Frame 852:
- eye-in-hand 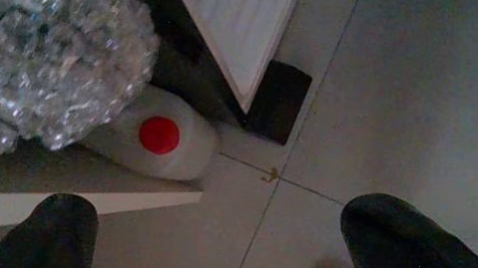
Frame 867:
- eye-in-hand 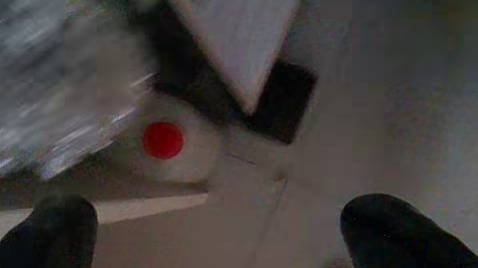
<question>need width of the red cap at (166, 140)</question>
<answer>0.051 m</answer>
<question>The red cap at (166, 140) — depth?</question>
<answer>0.504 m</answer>
